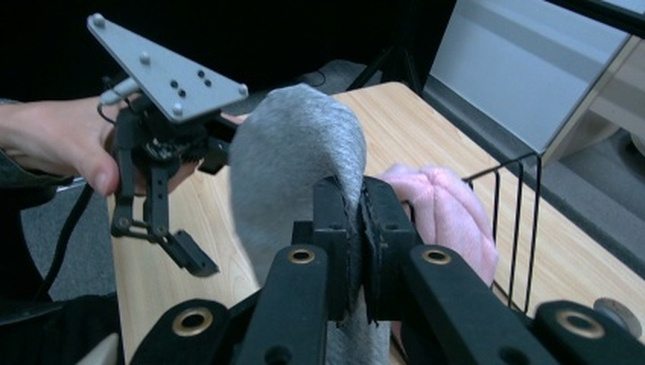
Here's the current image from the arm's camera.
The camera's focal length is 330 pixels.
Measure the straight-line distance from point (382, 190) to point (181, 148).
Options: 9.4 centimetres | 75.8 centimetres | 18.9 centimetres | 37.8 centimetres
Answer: 18.9 centimetres
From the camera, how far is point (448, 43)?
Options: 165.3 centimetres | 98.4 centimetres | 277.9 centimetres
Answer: 165.3 centimetres
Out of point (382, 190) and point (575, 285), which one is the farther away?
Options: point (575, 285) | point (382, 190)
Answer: point (575, 285)
